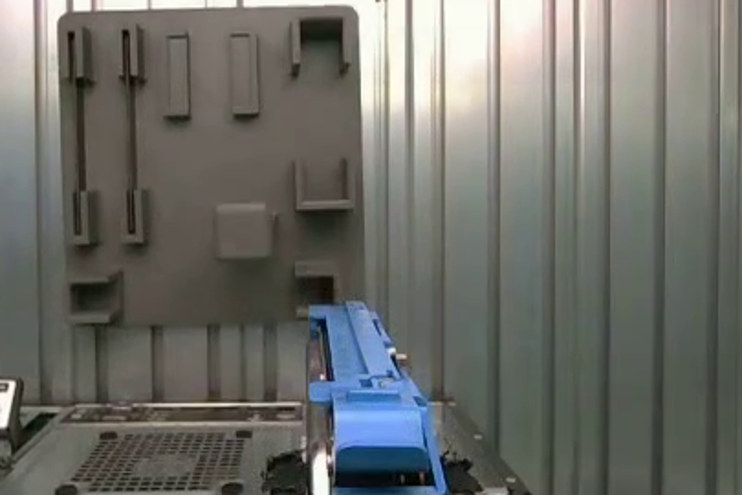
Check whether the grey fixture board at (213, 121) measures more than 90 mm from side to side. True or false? True
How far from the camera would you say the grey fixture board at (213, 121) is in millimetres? 500 mm
